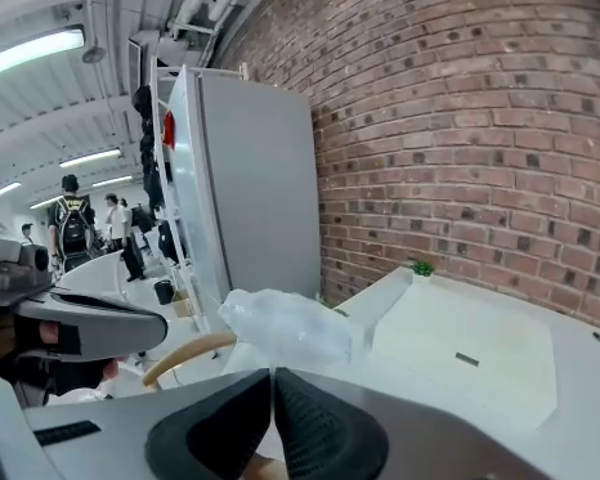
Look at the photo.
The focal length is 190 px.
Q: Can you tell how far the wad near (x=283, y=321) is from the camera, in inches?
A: 4.5 inches.
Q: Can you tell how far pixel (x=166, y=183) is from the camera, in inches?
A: 37.0 inches.
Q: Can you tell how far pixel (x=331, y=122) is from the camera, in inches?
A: 34.9 inches.
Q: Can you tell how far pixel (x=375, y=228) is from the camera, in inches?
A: 32.8 inches.
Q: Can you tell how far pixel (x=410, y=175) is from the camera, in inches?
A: 26.9 inches.
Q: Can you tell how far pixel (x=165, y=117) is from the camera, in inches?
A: 26.0 inches.
